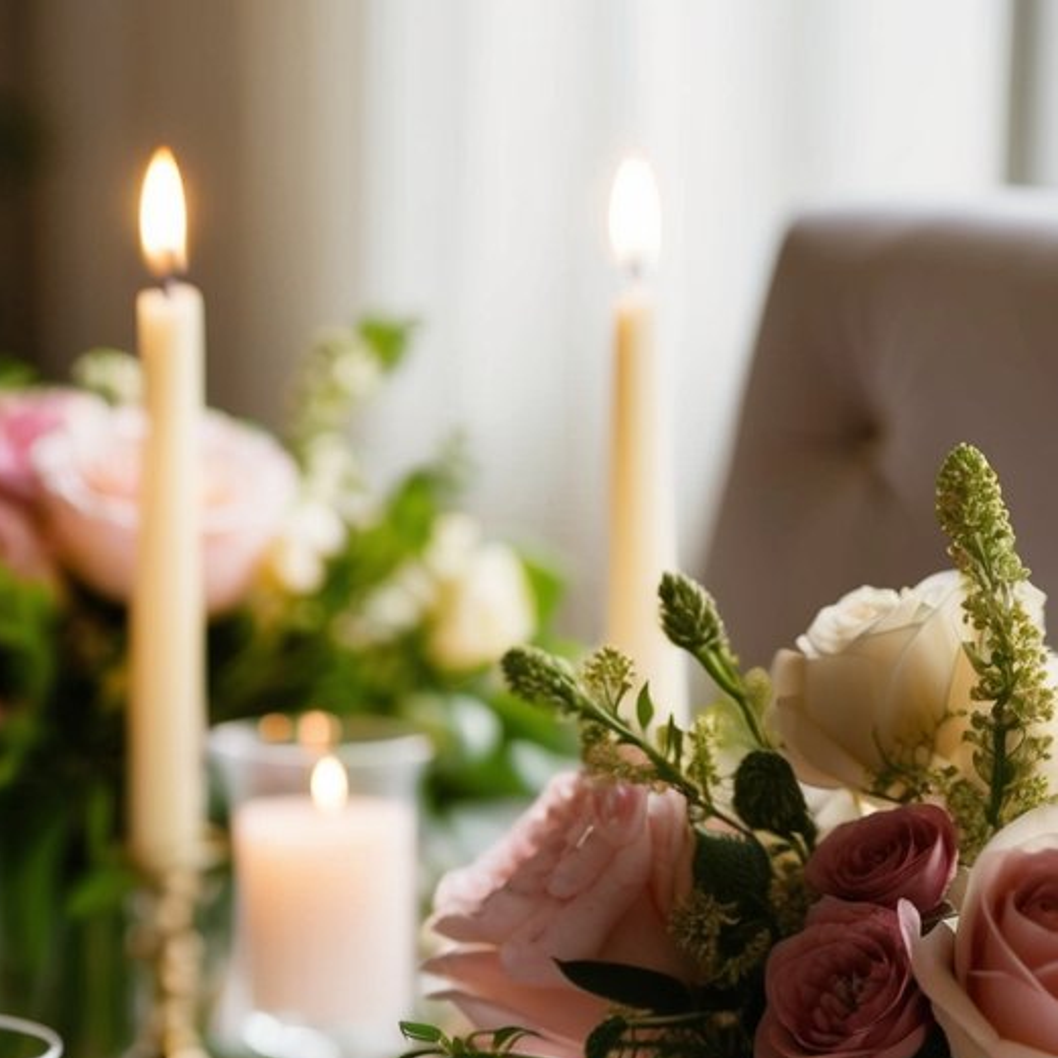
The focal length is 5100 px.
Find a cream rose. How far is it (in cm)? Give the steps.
Pixel: (878, 685)
Edge pixels: (790, 758), (1026, 585)
Size in the image = √((1026 − 790)² + (758 − 585)²) = 293 px
Actual size ≈ 6.3 cm
Depth = focal length × actual size / size in the image = 5100 × 6.3 / 293 = 109.7 cm
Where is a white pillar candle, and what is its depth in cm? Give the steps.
Pixel: (167, 551)
Edge pixels: (167, 155), (167, 872)
Size in the image = 872 − 155 = 717 px
Actual size ≈ 21.6 cm
Depth = focal length × actual size / size in the image = 5100 × 21.6 / 717 = 153.6 cm
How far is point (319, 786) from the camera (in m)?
1.514
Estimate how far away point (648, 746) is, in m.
1.094
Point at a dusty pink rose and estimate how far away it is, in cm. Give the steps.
Pixel: (563, 908)
Edge pixels: (464, 1016), (669, 792)
Size in the image = √((669 − 464)² + (1016 − 792)²) = 304 px
Actual size ≈ 6.5 cm
Depth = focal length × actual size / size in the image = 5100 × 6.5 / 304 = 109.0 cm
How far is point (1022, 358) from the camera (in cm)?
136.5
